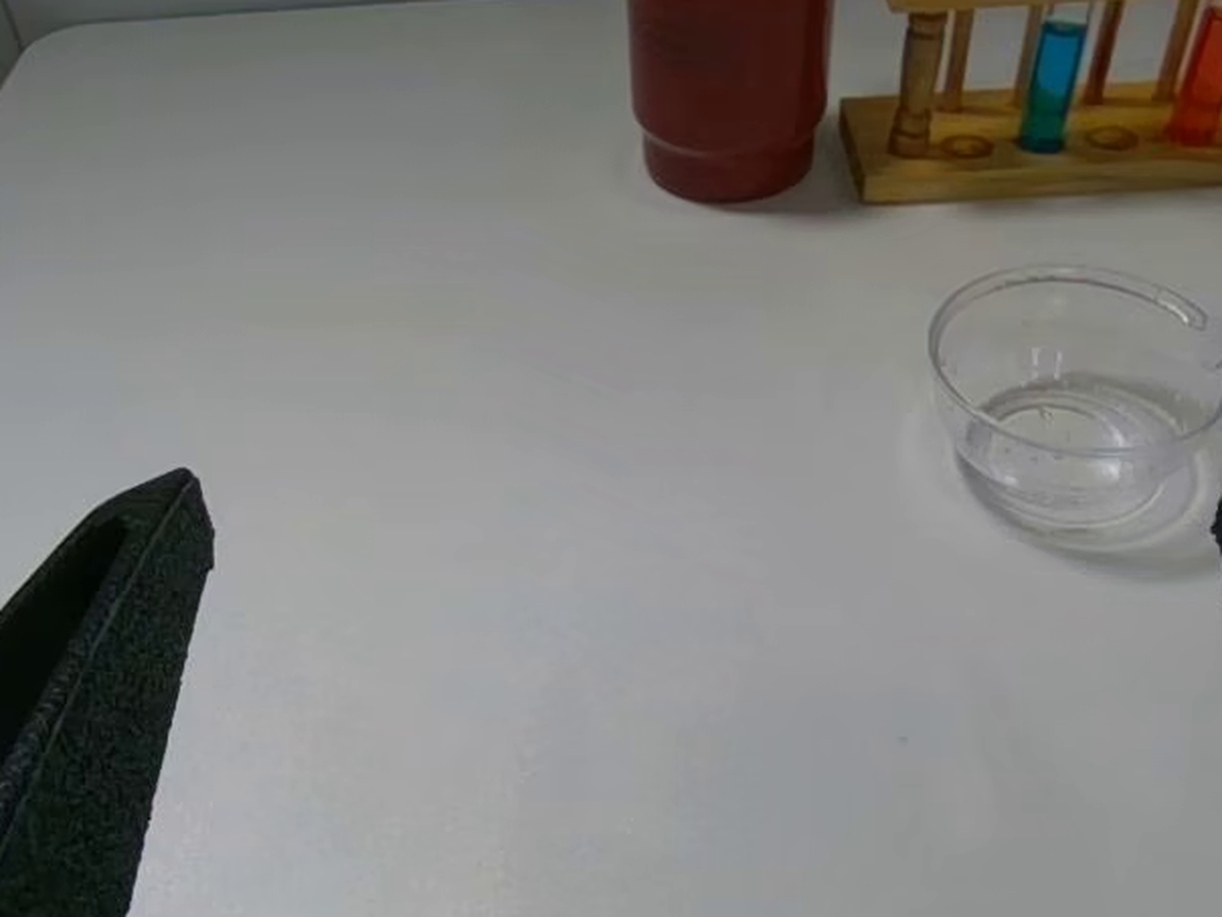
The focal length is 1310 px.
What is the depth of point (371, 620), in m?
0.377
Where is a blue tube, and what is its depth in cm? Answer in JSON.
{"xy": [1061, 39], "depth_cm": 48.0}
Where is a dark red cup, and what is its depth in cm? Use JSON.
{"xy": [737, 35], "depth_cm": 47.0}
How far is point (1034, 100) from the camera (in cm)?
49.8
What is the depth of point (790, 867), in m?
0.313
